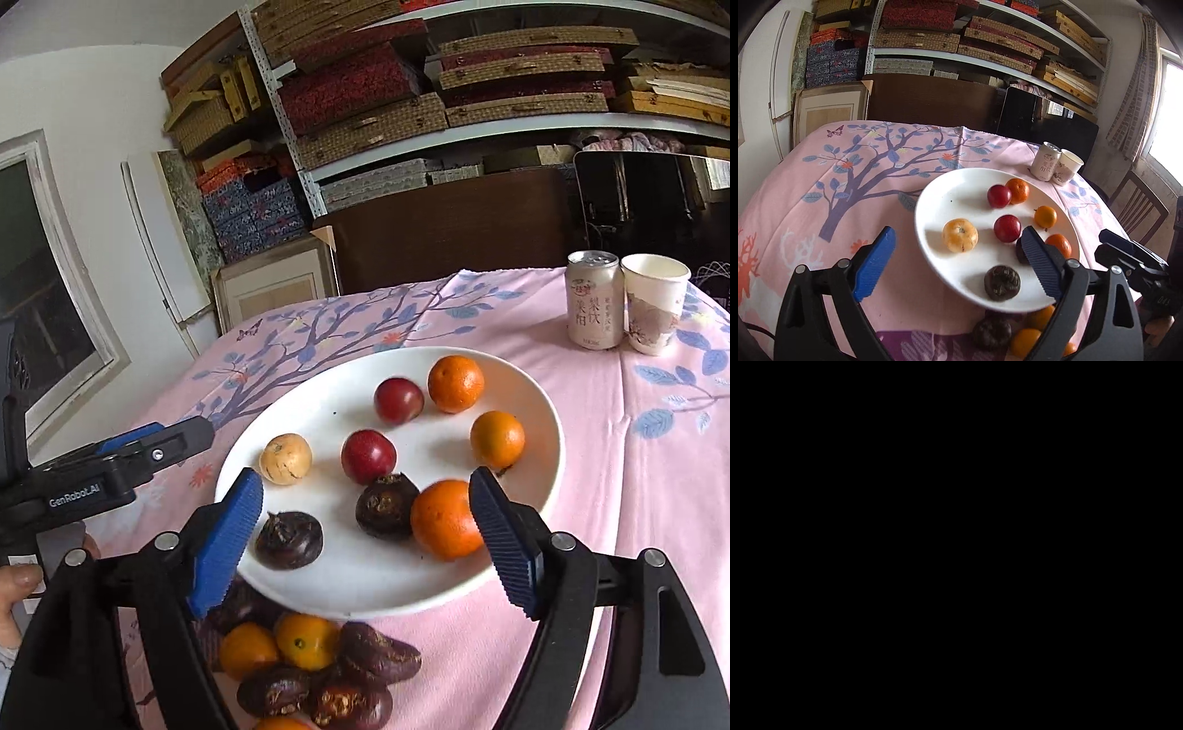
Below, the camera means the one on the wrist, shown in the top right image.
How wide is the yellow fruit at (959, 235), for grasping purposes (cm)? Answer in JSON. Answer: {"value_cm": 4.2}
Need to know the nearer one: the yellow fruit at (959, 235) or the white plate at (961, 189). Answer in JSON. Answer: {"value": "yellow fruit"}
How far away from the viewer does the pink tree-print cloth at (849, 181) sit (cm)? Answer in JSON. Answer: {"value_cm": 26.5}
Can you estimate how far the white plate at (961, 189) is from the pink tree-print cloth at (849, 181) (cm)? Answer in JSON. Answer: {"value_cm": 20.3}
